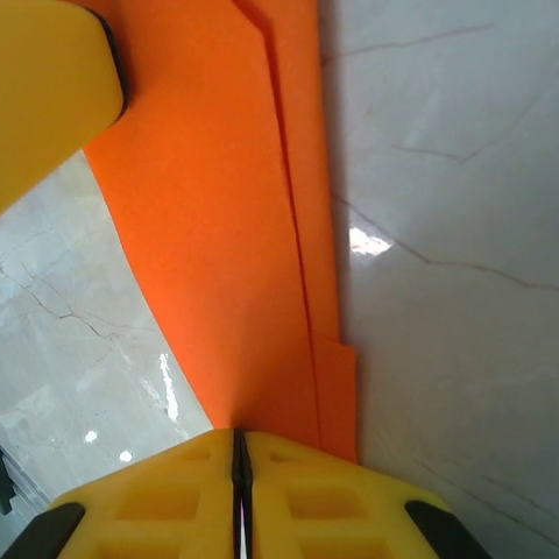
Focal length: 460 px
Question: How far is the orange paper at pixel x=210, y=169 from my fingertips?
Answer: From the fingertips, the distance to the orange paper at pixel x=210, y=169 comes to 58 mm.

